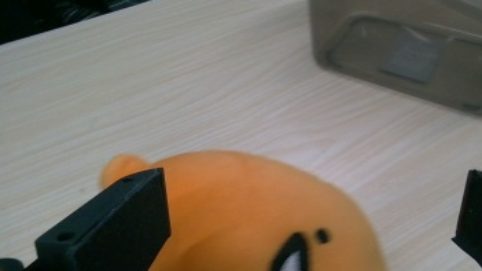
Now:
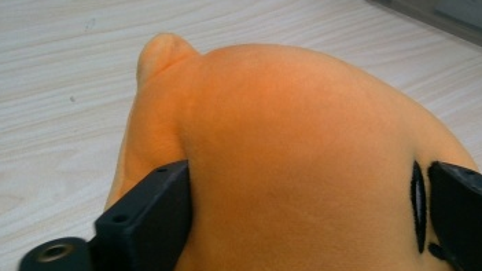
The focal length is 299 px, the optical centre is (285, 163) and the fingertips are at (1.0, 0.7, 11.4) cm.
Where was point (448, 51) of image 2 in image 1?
[392, 105]
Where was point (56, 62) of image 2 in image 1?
[68, 159]
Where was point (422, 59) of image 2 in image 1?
[370, 116]
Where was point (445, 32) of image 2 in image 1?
[388, 88]
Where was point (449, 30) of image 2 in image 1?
[392, 87]
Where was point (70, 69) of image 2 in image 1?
[79, 164]
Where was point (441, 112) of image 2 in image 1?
[386, 163]
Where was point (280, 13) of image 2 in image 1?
[248, 89]
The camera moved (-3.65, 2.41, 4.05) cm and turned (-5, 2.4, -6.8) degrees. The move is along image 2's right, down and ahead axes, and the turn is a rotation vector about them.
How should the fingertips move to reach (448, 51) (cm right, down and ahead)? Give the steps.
Same point in image 1: (392, 105)
Lens distortion: small
Corrected for the turn = (392, 105) rotated by (5, -2.4, 6.8) degrees = (388, 91)
Shift in x = 388 − 448 = -60 px
Pixels from centre = 388 − 285 = 103 px
Depth = (focal length × move right − pixels from centre × move ahead) / shift = (299 × (-3.65) − 103 × 4.05) / (-60) = (-1091.35 − 417.15) / (-60) = -1508.5 / (-60) = 25.1 cm
Right of the camera ≈ 13.7 cm
Down from the camera ≈ -9.6 cm
From the fingertips = (right, down, depth) − fingertips = (13.7, -9.6, 25.1) − (1.0, 0.7, 11.4) = (12.7, -10.3, 13.7) cm
Between the fingers? no
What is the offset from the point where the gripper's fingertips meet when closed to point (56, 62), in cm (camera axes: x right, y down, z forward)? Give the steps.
Same point in image 1: (68, 159)
Lens distortion: small
Corrected for the turn = (68, 159) rotated by (5, -2.4, 6.8) degrees = (50, 105)
Shift in y = 105 − 62 = 43 px
Pixels from centre = 105 − 163 = -58 px
Depth = (focal length × move down − pixels from centre × move ahead) / shift = (299 × 2.41 − (-58) × 4.05) / 43 = (720.59 − (-234.9)) / 43 = 955.49 / 43 = 22.2 cm
Right of the camera ≈ -17.2 cm
Down from the camera ≈ -7.6 cm
From the fingertips = (right, down, depth) − fingertips = (-17.2, -7.6, 22.2) − (1.0, 0.7, 11.4) = (-18.2, -8.3, 10.8) cm
Between the fingers? no
